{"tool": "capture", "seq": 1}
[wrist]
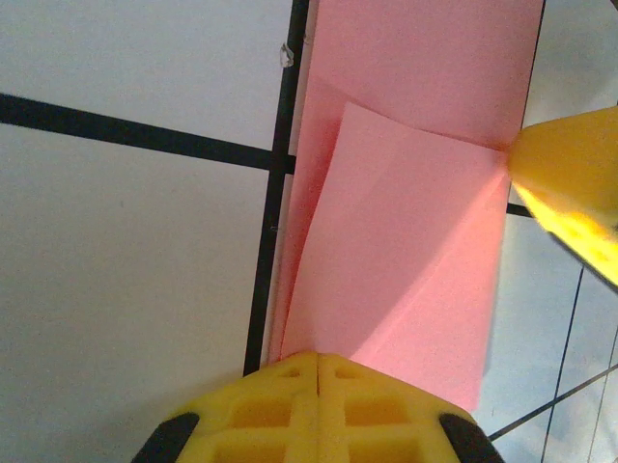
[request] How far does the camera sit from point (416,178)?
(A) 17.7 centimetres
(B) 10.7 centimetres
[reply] B
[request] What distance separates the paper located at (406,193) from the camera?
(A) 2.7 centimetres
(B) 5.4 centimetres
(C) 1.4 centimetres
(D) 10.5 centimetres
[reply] D
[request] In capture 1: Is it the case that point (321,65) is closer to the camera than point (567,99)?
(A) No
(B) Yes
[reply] B
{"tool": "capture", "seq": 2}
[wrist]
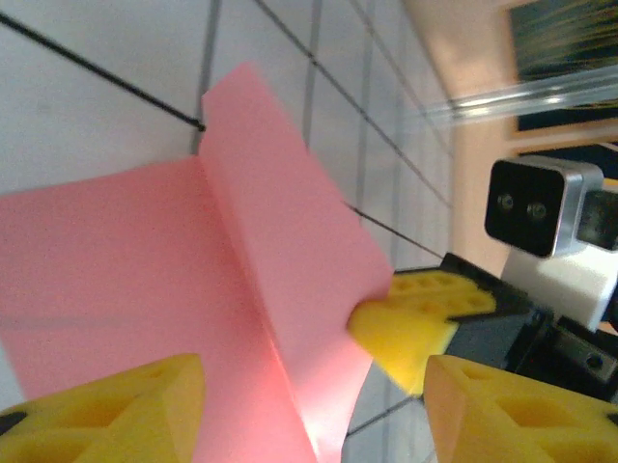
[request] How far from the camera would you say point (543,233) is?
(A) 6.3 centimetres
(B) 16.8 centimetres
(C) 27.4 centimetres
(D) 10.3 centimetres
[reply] B
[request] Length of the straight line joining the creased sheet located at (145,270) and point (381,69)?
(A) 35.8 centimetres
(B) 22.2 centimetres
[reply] A
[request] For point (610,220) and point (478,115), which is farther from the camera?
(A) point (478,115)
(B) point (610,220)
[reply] A
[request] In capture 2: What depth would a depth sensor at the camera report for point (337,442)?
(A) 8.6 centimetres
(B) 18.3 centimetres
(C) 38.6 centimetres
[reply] B
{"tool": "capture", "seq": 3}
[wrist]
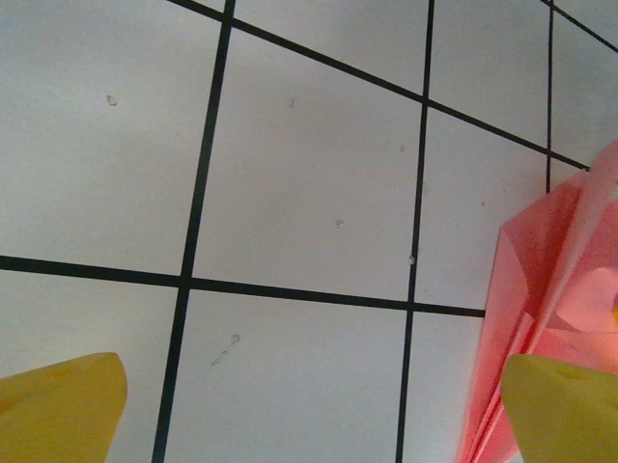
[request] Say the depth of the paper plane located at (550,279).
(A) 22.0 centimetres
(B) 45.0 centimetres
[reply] A
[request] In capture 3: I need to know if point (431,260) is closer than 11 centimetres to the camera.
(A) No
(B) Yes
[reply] A
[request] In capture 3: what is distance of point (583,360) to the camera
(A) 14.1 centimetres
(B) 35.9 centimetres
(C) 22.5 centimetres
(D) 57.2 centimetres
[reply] C
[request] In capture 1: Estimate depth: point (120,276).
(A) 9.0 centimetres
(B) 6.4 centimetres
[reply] B
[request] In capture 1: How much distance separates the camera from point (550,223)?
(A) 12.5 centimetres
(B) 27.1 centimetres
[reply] A
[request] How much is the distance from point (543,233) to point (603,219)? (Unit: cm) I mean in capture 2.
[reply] 2.2 centimetres
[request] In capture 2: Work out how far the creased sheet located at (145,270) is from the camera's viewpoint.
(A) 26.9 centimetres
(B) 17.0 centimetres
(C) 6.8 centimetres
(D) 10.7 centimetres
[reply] B
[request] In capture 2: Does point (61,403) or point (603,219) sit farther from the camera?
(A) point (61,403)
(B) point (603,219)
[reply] B
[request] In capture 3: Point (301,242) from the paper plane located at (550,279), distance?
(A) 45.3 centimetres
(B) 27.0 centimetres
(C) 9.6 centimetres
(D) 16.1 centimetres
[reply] D
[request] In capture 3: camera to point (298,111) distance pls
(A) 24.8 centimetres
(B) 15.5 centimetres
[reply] B
